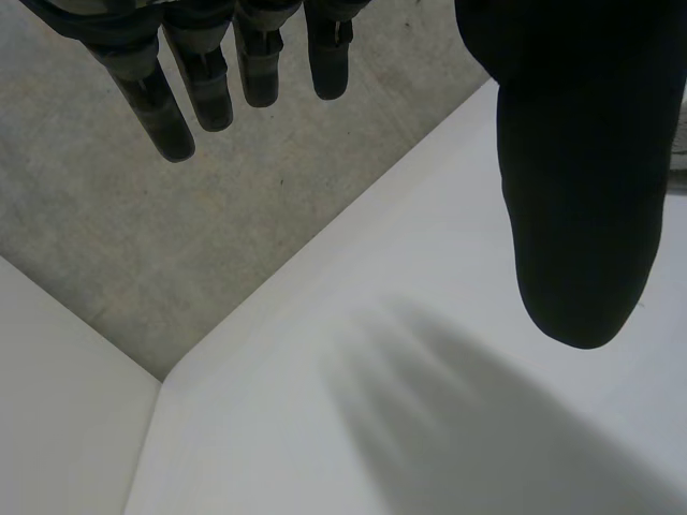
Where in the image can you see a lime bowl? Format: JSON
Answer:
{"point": null}
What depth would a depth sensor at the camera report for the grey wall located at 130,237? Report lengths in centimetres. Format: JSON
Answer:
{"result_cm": 61.8}
